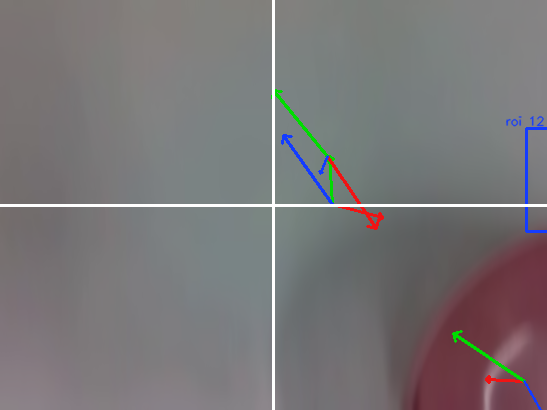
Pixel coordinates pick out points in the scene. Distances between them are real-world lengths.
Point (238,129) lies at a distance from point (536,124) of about 136 millimeters.
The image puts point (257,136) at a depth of 246 millimeters.
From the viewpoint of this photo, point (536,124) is 241 millimeters away.
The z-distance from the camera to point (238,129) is 247 millimeters.
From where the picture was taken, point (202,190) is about 244 millimeters away.
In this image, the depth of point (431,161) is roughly 242 millimeters.
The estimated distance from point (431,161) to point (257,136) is 81 millimeters.
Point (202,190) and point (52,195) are 71 millimeters apart.
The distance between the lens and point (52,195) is 248 millimeters.
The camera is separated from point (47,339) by 242 millimeters.
